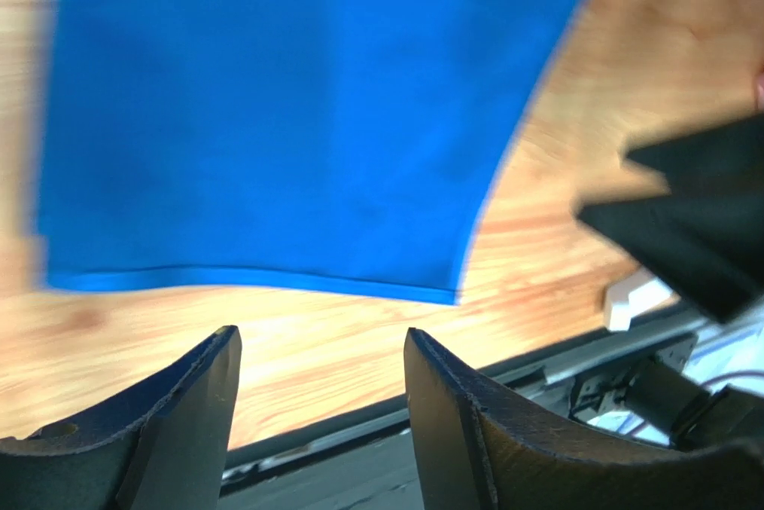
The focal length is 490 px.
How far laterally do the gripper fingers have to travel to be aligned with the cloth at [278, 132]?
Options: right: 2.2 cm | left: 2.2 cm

left: 2.2 cm

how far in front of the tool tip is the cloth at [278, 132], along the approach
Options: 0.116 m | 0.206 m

0.116 m

